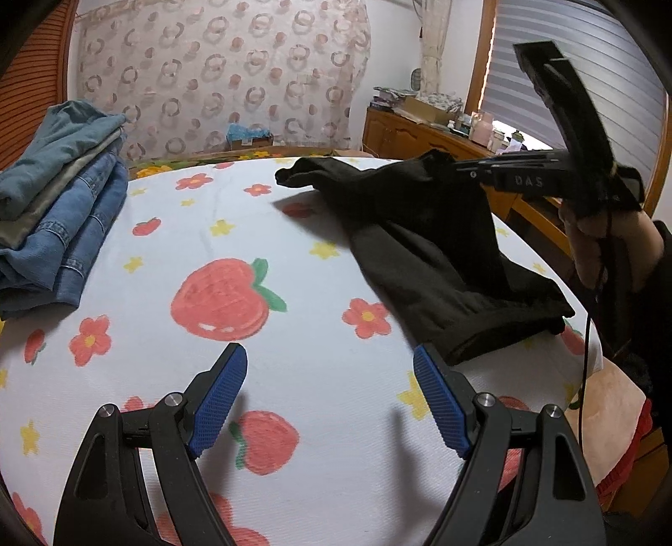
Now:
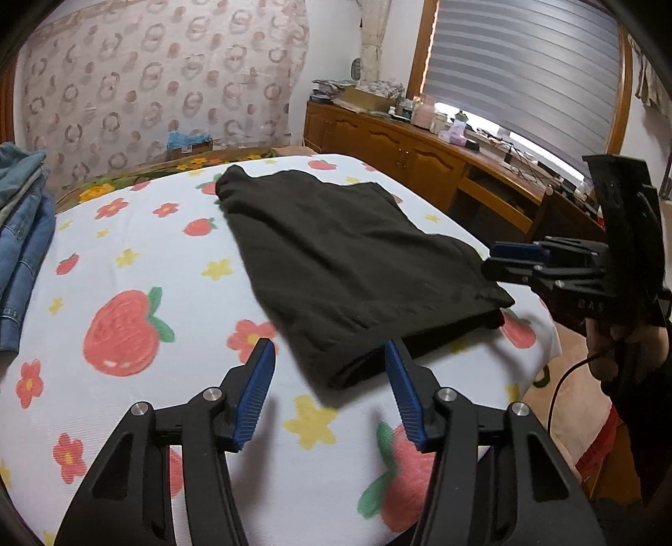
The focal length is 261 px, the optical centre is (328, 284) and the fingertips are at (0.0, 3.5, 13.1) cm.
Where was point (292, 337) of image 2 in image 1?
[407, 317]
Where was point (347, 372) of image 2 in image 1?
[461, 349]
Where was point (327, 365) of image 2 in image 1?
[445, 342]
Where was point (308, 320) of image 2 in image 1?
[428, 300]
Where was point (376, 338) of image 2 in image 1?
[481, 323]
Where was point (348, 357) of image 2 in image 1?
[460, 337]
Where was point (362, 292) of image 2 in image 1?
[459, 285]
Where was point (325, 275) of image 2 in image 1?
[427, 267]
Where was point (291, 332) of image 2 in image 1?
[409, 311]
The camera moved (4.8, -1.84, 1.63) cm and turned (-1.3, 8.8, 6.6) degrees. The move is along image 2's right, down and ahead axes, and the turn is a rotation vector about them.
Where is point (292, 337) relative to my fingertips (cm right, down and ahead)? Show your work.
Match in image 1: (407, 317)
Lens distortion: small
Without the rotation = (407, 317) rotated by (1.3, -8.8, -6.6) degrees = (368, 303)
Shift in x = 368 − 292 = 76 px
Pixels from centre = 368 − 328 = 40 px
Depth = (focal length × move right − pixels from centre × move ahead) / shift = (261 × 4.8 − 40 × 1.63) / 76 = (1252.8 − 65.2) / 76 = 1187.6 / 76 = 15.6 cm
Right of the camera = (x − centre x) × depth / focal length = (292 − 328) × 15.6 / 261 = -2.2 cm
Down from the camera = (y − centre y) × depth / focal length = (337 − 284) × 15.6 / 261 = 3.2 cm
Offset = (right, down, depth) − fingertips = (-2.2, 3.2, 15.6) − (0.0, 3.5, 13.1) = (-2.2, -0.3, 2.5) cm
Between the fingers? no
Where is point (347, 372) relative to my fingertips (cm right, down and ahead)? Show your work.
Match in image 1: (461, 349)
Lens distortion: too large to triangulate
Depth ≈ 12.7 cm
Right of the camera ≈ 1.0 cm
Down from the camera ≈ 4.5 cm
Offset = (right, down, depth) − fingertips = (1.0, 4.5, 12.7) − (0.0, 3.5, 13.1) = (1.0, 1.0, -0.4) cm
Between the fingers? yes
